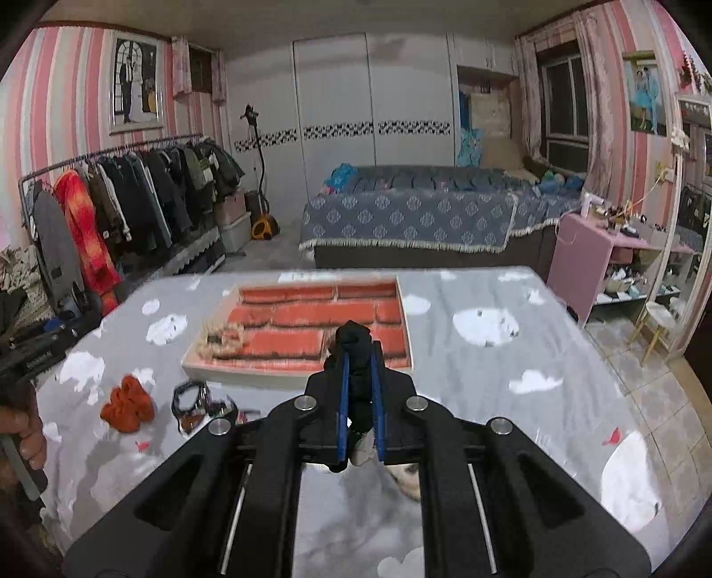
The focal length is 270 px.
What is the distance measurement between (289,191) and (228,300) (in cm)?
324.0

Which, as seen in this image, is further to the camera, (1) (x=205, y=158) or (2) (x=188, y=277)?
(1) (x=205, y=158)

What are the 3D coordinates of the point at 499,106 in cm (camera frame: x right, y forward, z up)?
(190.1, 269.0, 233.8)

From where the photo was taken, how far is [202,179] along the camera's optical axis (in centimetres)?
190.9

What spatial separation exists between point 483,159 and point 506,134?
56.8cm

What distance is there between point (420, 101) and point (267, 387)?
11.492ft

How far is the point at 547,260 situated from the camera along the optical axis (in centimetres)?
156.6

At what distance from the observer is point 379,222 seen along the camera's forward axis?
1524 millimetres

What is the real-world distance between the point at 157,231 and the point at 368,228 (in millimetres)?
1426

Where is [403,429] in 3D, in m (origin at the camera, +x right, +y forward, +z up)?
(0.013, 0.067, -0.040)

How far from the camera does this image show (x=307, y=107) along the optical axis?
9.468ft

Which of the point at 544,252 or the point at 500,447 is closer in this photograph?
the point at 500,447

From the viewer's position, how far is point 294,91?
9.105ft

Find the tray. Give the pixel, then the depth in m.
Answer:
(249,376), 0.332 m

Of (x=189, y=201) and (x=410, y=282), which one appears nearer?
(x=410, y=282)

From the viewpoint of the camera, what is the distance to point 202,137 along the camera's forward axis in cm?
212.5

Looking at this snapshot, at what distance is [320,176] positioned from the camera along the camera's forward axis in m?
3.31

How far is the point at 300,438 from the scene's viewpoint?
64 millimetres
